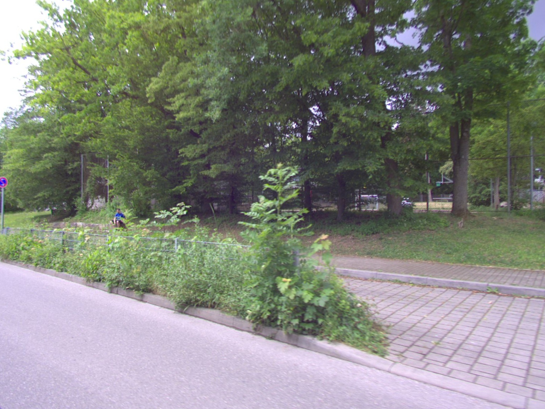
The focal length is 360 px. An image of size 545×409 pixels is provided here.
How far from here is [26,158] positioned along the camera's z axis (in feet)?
80.7

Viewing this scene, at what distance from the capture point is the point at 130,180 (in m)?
16.7

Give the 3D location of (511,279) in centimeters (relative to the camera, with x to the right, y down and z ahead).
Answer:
(432, 131, 674)

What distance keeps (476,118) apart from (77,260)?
533 inches

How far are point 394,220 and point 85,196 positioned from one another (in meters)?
21.8

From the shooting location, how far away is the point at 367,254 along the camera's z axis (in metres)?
10.4

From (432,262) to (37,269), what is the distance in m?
9.99

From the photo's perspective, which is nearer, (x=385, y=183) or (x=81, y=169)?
(x=385, y=183)

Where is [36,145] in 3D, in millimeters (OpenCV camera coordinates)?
(-16985, -4118, 24611)

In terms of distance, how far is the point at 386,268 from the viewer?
8218 mm

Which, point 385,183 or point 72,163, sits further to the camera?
point 72,163

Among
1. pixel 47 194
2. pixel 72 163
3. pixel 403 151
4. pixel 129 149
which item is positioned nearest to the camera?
pixel 403 151

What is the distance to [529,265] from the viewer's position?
824 cm

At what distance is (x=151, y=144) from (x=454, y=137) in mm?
13477

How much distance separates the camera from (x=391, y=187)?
43.4 ft

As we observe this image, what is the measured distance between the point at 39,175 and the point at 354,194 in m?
22.5

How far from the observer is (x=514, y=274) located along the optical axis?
7224 millimetres

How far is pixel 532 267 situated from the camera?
8014 millimetres

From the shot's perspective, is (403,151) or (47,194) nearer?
(403,151)

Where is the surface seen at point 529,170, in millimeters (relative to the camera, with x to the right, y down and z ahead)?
(14374, -1862, 20943)

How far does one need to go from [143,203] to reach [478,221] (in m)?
16.4

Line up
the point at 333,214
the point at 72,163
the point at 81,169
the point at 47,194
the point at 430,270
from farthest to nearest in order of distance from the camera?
the point at 72,163
the point at 81,169
the point at 47,194
the point at 333,214
the point at 430,270

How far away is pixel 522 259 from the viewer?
8.73 meters
